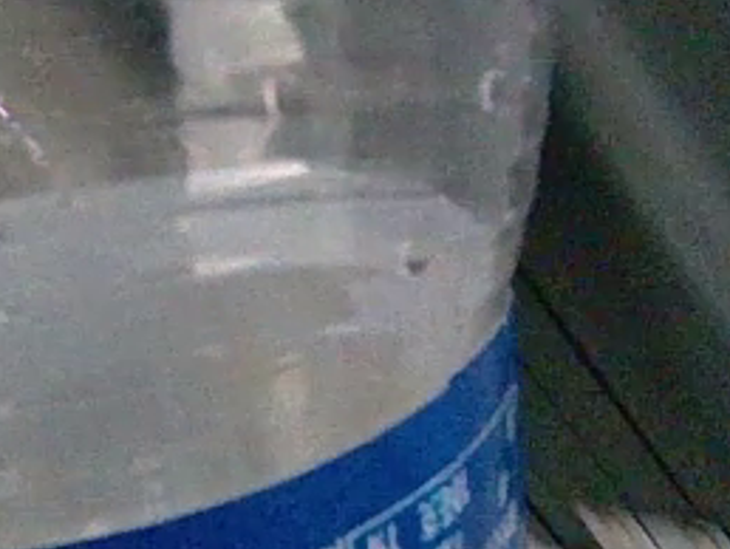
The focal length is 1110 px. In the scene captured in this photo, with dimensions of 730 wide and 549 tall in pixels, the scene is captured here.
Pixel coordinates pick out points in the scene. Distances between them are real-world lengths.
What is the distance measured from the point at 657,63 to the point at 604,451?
0.133 feet

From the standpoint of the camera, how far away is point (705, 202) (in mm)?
115

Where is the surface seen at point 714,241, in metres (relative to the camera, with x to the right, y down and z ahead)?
(0.034, -0.003, 0.116)

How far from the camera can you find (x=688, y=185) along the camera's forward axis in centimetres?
11.4

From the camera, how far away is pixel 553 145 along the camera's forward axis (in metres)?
0.106

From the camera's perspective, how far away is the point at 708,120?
0.117 meters

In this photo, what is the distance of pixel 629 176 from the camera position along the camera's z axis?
0.358ft

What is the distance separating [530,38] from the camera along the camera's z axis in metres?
0.103

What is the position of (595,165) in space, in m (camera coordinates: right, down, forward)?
(0.021, -0.010, 0.107)

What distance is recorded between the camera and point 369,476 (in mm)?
67

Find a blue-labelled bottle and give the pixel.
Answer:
[100, 261]

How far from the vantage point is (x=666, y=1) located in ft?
0.375

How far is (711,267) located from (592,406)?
1.8cm
